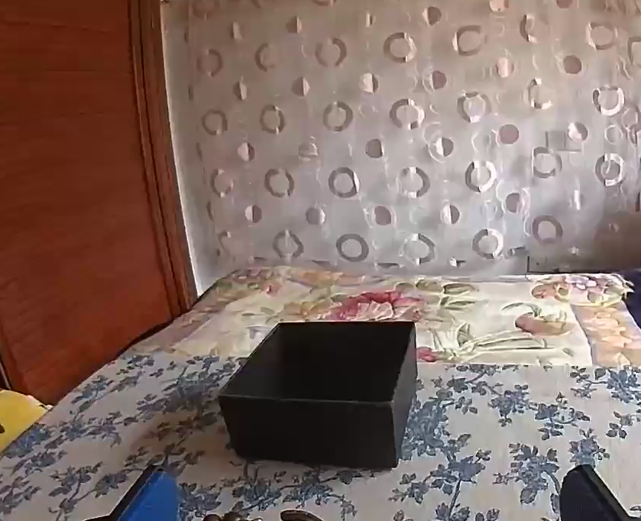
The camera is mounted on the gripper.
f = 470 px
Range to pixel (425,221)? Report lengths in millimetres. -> Maybe 2190 millimetres.
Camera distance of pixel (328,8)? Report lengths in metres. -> About 2.036 metres from the camera.
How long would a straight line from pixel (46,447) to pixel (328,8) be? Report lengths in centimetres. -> Looks like 218.0 centimetres.
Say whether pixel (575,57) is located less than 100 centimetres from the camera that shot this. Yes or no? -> no
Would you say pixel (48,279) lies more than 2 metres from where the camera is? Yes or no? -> no
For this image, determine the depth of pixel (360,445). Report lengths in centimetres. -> Its depth is about 29.9 centimetres.
